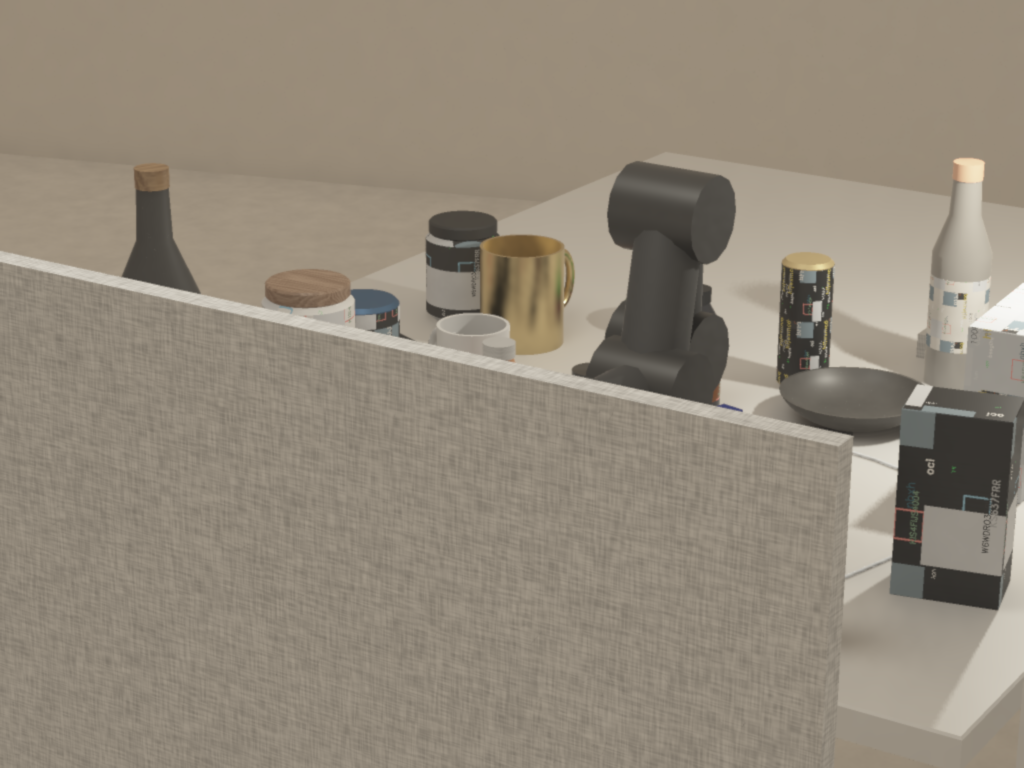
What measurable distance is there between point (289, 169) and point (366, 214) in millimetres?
384

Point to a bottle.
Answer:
[957, 279]

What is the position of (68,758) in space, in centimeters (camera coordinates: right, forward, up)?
(-34.4, 181.8, -29.0)

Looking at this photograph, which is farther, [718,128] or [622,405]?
[718,128]

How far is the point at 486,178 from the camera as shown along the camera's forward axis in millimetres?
5676

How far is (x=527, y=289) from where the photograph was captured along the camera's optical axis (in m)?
2.451

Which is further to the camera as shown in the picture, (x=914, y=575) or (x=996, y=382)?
(x=996, y=382)

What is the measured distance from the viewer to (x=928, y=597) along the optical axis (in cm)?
190.5

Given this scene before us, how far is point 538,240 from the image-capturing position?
2.519 m

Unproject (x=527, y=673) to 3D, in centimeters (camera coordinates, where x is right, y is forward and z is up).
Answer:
(1.0, 154.1, -19.0)

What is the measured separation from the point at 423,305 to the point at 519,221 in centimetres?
36.6

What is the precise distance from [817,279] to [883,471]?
0.813 feet

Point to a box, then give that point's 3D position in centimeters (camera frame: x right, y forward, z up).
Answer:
(956, 496), at (35.4, 186.9, -9.0)

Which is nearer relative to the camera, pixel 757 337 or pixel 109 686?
pixel 109 686

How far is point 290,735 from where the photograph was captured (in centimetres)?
167.7

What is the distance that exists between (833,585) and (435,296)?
1223mm

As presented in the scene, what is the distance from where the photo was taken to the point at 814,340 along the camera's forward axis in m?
2.352

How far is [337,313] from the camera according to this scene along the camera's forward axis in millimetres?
2184

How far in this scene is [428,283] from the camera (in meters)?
2.576
